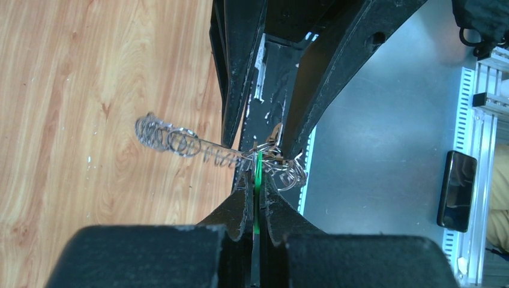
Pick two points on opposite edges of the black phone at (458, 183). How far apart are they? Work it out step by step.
Actual size ~ 16.4 cm
Endpoints: (451, 229), (463, 153)
Size in pixels = sqrt((463 - 451)**2 + (229 - 153)**2) = 77 px
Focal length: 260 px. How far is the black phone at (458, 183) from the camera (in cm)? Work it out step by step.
Depth = focal length * actual size / size in pixels = 260 * 16.4 / 77 = 55.4 cm
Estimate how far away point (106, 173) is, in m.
0.371
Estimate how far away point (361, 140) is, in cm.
49.2
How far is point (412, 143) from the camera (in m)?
0.528
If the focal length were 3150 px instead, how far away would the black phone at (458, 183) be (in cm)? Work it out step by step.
Depth = focal length * actual size / size in pixels = 3150 * 16.4 / 77 = 670.9 cm
